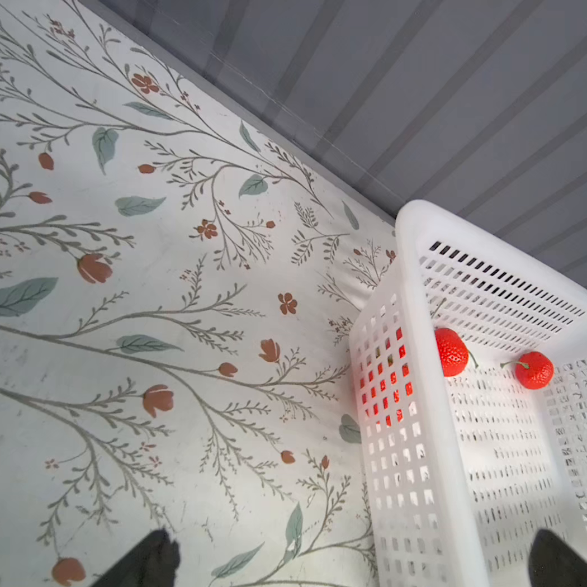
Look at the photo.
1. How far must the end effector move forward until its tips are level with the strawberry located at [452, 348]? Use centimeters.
I'd say 21.1 cm.
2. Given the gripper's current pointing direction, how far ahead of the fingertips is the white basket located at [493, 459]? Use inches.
Something like 8.0 in.
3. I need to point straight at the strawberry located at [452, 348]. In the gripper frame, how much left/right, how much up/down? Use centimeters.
The gripper should go 8.6 cm right and 6.1 cm down.
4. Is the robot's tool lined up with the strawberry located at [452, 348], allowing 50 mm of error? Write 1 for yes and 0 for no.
0
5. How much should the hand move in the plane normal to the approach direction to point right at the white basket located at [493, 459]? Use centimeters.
Move 13.5 cm right and 16.8 cm down.
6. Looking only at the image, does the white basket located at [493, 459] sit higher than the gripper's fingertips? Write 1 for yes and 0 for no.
1.
